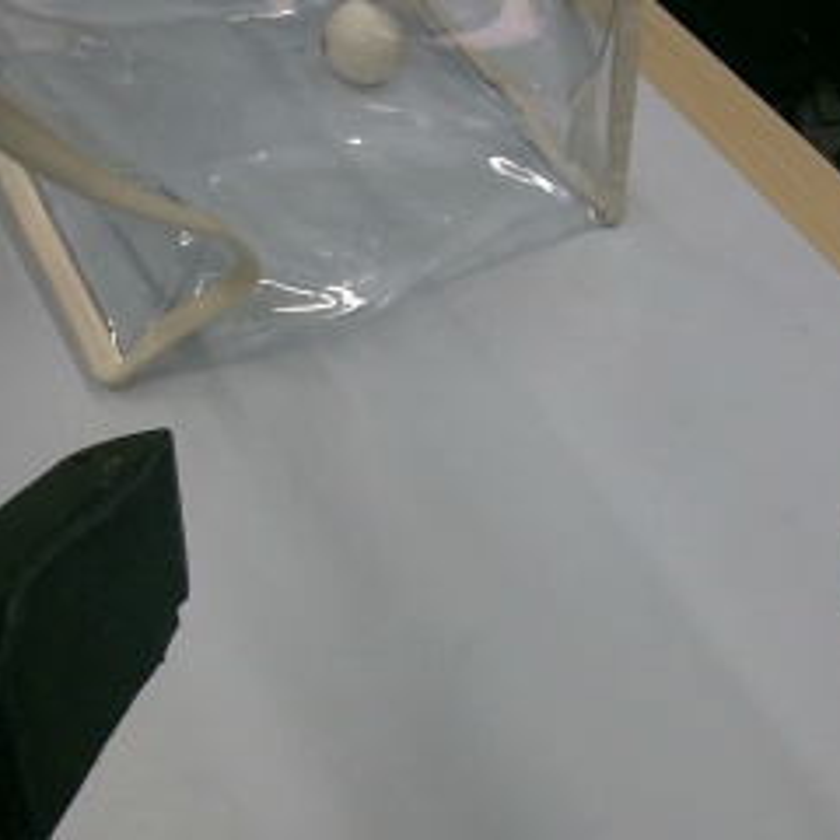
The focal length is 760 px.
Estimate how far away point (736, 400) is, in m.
0.329
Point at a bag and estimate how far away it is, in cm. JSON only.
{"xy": [295, 194], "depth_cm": 34.5}
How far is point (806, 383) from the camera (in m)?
0.342
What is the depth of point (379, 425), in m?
0.290
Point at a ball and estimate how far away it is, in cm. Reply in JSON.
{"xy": [362, 40], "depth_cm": 40.5}
